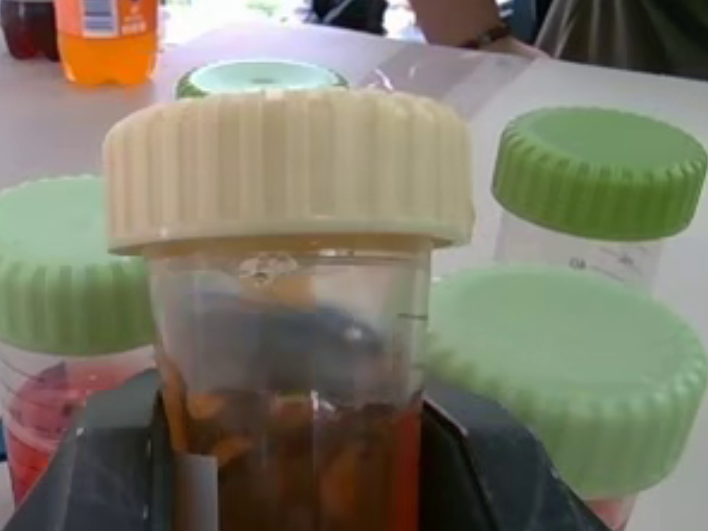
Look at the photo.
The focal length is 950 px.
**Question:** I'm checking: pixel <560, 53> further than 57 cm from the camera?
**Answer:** Yes

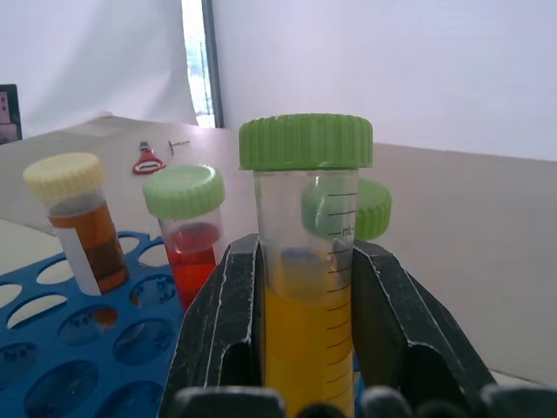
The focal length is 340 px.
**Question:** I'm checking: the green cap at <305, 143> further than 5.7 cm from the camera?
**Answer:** Yes

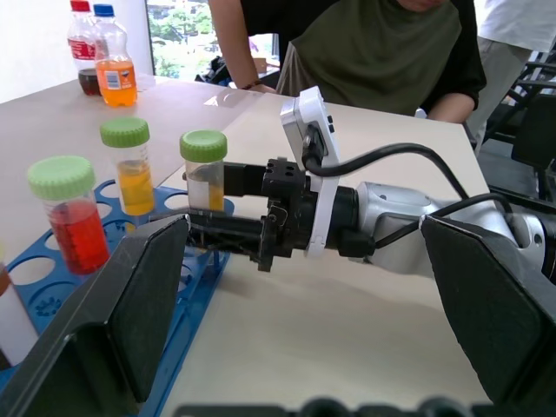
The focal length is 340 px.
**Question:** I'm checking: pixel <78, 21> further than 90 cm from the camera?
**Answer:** No

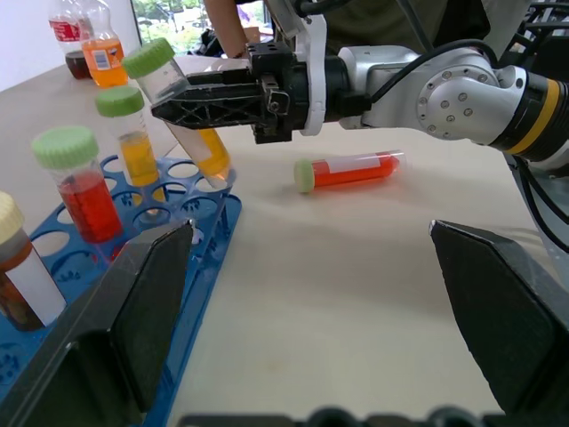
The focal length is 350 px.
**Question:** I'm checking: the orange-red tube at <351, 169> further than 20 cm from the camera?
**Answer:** Yes

